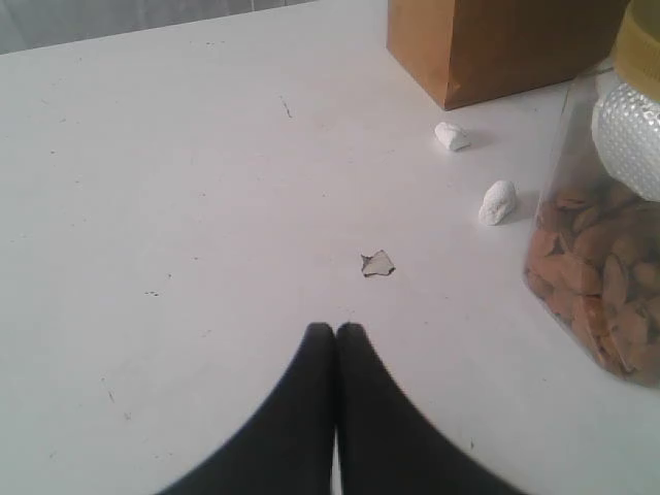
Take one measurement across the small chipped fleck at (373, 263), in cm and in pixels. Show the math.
Real size: about 1.9 cm
Endpoints: (362, 264), (391, 262)
Size in pixels = sqrt((391 - 362)^2 + (264 - 262)^2) = 29 px
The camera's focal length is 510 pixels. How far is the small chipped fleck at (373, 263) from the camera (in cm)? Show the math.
Distance from the camera = focal length * real size / size in pixels = 510 * 1.9 / 29 = 33.4 cm
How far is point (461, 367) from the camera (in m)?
0.261
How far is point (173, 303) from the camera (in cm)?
30.6
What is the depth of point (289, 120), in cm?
46.0
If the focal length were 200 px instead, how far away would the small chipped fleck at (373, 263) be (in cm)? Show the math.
Distance from the camera = focal length * real size / size in pixels = 200 * 1.9 / 29 = 13.1 cm
